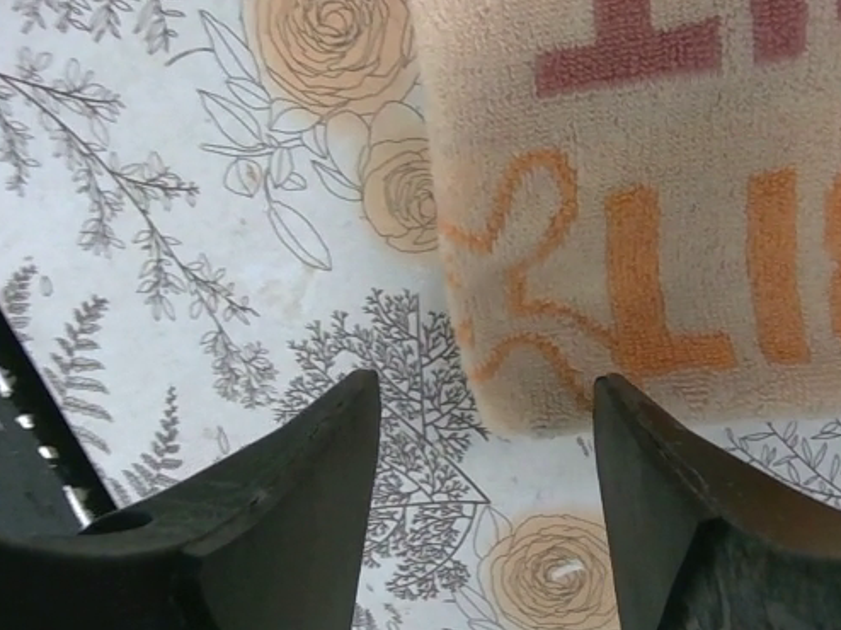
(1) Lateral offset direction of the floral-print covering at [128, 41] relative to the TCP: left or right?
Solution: From what I can see, left.
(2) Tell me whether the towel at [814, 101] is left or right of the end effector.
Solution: Pretty sure it's right.
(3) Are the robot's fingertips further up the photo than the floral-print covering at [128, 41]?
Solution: No.
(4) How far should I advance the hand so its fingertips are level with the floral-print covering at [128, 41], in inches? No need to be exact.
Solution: I'd say 3 in.
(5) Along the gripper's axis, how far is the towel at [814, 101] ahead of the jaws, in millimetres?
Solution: Around 36 mm forward.
